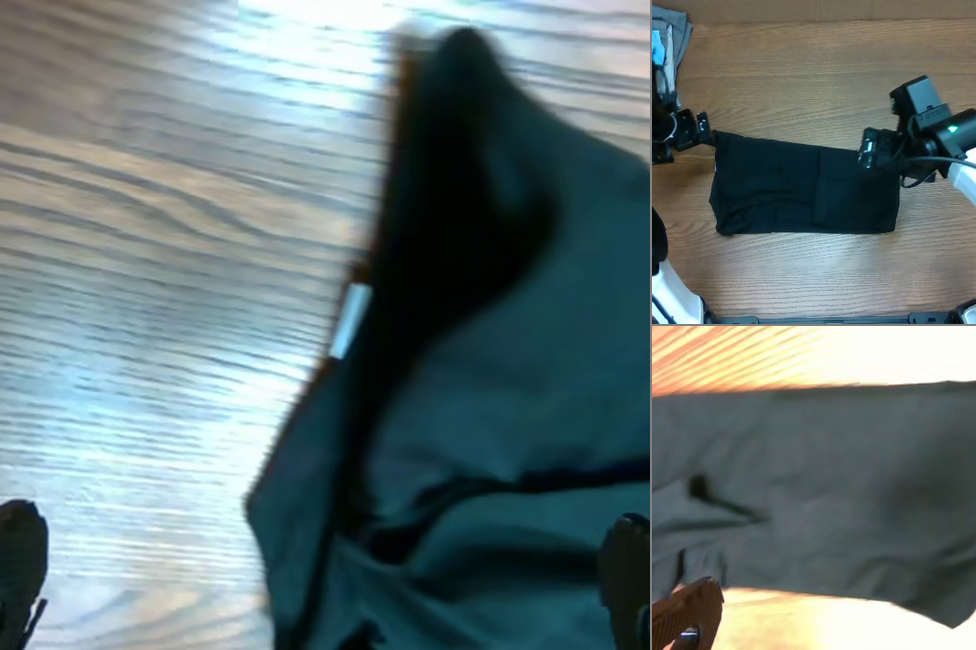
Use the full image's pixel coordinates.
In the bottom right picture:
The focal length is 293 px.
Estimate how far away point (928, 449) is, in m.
0.239
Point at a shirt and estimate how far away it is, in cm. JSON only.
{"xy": [824, 480], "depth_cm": 27.4}
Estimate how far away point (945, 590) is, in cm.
26.1
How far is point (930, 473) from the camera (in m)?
0.242
